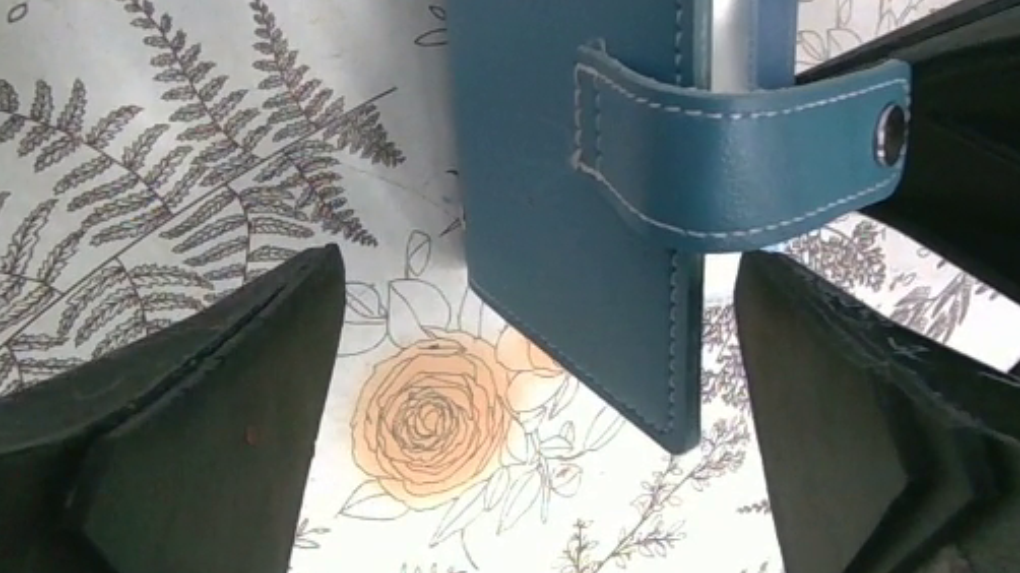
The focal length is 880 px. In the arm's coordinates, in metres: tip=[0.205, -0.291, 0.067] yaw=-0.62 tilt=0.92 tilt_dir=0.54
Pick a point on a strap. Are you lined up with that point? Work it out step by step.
Strap: pixel (728, 171)
Where the gripper would land, going straight down: (452, 239)
Gap right in the picture: about 0.005 m
Gap up in the picture: about 0.020 m
Picture right, in the arm's axes = (cos(yaw), sin(yaw)) = (cos(-0.62), sin(-0.62)) = (0.814, -0.581)
Picture up, in the arm's axes = (-sin(yaw), cos(yaw)) = (0.581, 0.814)
Move = gap right * picture right + gap up * picture up = 0.005 * (0.814, -0.581) + 0.020 * (0.581, 0.814) = (0.016, 0.013) m
Target = tip + move = (0.205, -0.291) + (0.016, 0.013) = (0.221, -0.278) m
Length of the move = sqrt(0.016^2 + 0.013^2) = 0.021 m
Lined up (within 0.02 m)? 0.021 >= 0.02, so no
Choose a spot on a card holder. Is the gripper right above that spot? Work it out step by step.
Card holder: pixel (632, 171)
Where the gripper would land, going straight down: (452, 239)
Gap right in the picture: about -0.001 m
Gap up in the picture: about 0.019 m
Picture right, in the arm's axes = (cos(yaw), sin(yaw)) = (cos(-0.62), sin(-0.62)) = (0.814, -0.581)
Picture up, in the arm's axes = (-sin(yaw), cos(yaw)) = (0.581, 0.814)
Move = gap right * picture right + gap up * picture up = -0.001 * (0.814, -0.581) + 0.019 * (0.581, 0.814) = (0.010, 0.016) m
Target = tip + move = (0.205, -0.291) + (0.010, 0.016) = (0.215, -0.275) m
Length of the move = sqrt(0.010^2 + 0.016^2) = 0.019 m
Lined up (within 0.02 m)? 0.019 < 0.02, so yes
